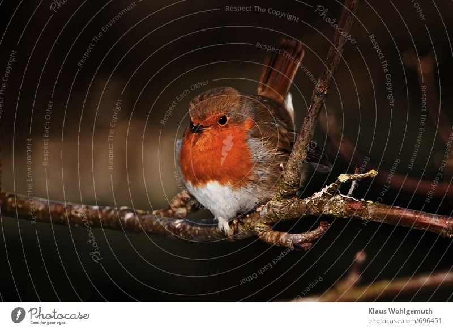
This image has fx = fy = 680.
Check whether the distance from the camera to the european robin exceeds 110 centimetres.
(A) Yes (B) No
(B) No
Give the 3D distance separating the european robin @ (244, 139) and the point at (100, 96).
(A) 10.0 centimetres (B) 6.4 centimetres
(A) 10.0 centimetres
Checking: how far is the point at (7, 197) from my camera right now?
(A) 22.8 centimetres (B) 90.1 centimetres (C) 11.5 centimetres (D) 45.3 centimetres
(D) 45.3 centimetres
